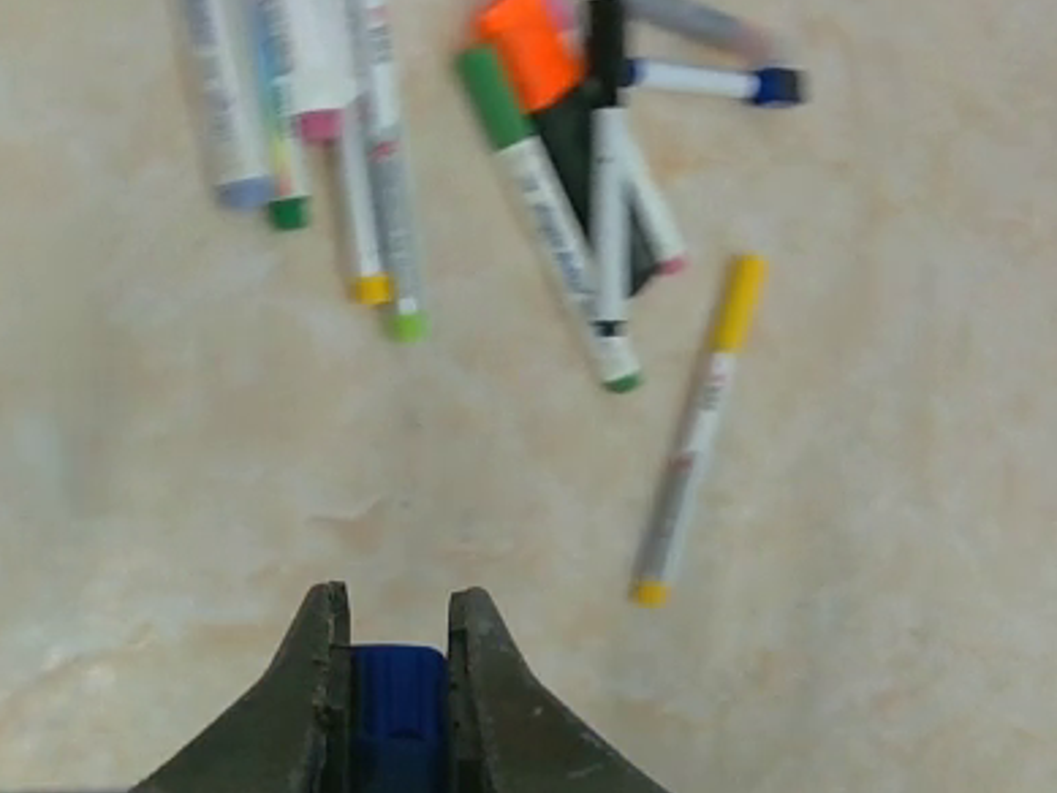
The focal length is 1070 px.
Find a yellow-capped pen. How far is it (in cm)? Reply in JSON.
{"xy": [656, 560], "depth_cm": 37.8}
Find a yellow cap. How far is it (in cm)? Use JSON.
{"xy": [748, 272], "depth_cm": 40.5}
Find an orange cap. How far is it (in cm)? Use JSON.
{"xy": [517, 28], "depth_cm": 31.7}
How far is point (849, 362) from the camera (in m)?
0.470
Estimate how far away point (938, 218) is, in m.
0.520
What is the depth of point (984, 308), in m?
0.556
